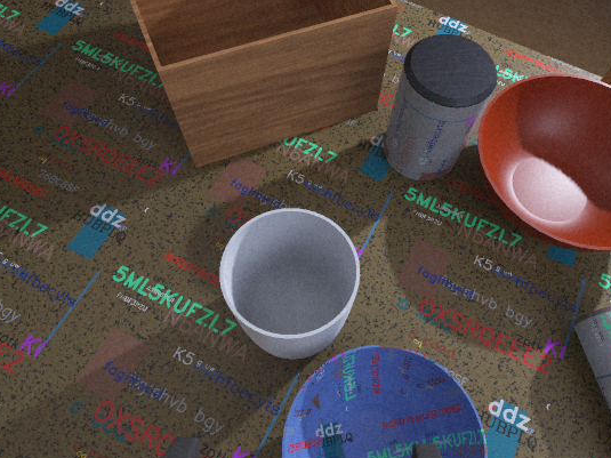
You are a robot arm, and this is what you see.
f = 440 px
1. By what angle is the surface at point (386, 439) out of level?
Around 0 degrees
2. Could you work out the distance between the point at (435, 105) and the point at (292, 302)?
Around 19 centimetres
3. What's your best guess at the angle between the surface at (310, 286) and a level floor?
Around 0 degrees
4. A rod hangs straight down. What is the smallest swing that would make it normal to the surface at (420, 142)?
Around 90 degrees
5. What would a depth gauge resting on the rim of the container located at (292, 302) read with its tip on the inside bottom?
Around 9 centimetres
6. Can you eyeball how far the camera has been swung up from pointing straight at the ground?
Around 27 degrees
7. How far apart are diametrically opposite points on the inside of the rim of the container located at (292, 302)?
Around 9 centimetres
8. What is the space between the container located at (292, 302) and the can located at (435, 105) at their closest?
Around 12 centimetres
